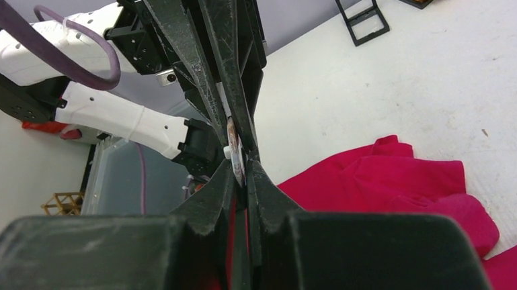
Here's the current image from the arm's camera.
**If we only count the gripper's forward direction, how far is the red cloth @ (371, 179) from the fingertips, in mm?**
Roughly 126mm.

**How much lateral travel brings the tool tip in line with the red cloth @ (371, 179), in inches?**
7.0in right.

